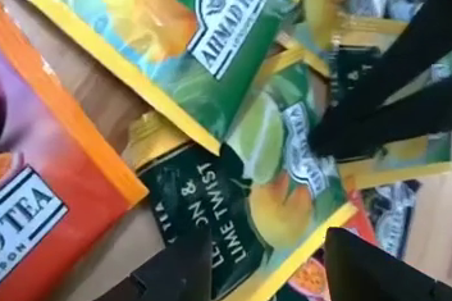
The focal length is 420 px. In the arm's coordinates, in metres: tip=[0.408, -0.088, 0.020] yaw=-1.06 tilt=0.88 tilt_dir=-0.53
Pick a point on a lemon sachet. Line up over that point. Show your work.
Lemon sachet: at (269, 185)
Going straight down, the gripper lands at: (244, 244)
Gap right in the picture ≈ 0.010 m
Gap up in the picture ≈ 0.017 m
Picture right, in the arm's axes = (cos(yaw), sin(yaw)) = (cos(-1.06), sin(-1.06)) = (0.489, -0.872)
Picture up, in the arm's axes = (-sin(yaw), cos(yaw)) = (0.872, 0.489)
Move = gap right × picture right + gap up × picture up = 0.010 × (0.489, -0.872) + 0.017 × (0.872, 0.489) = (0.020, 0.000) m
New position = tip + move = (0.408, -0.088) + (0.020, 0.000) = (0.428, -0.088) m
Distance to move = √(0.020² + 0.000²) = 0.02000 m
Lined up before moving (within 0.02 m)? 0.02000 ≥ 0.02, so no
